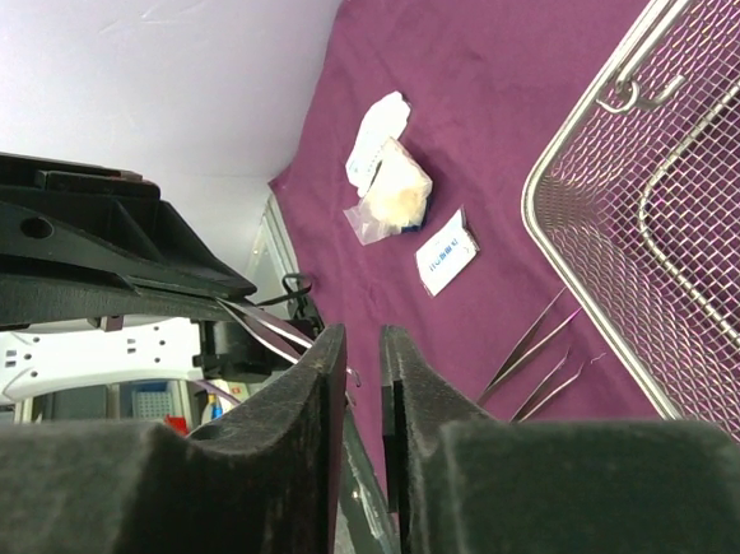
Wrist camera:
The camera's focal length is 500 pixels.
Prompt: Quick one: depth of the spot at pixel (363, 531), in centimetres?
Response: 52.2 cm

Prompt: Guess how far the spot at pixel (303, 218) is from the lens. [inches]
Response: 27.0 in

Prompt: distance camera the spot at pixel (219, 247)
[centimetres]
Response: 85.4 cm

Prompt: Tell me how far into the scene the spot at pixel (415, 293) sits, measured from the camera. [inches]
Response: 17.8 in

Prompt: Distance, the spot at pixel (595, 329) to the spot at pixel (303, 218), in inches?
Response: 18.4 in

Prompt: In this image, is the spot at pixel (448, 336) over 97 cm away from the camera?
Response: nope

